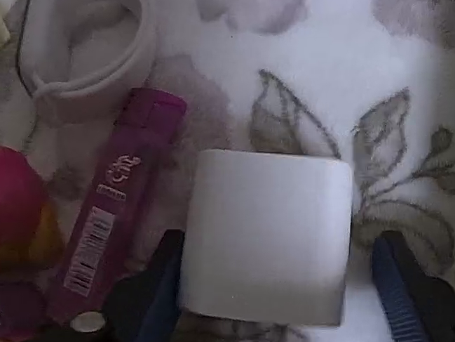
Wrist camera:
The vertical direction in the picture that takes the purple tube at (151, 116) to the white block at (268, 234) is down.
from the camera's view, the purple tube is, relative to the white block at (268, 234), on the left.
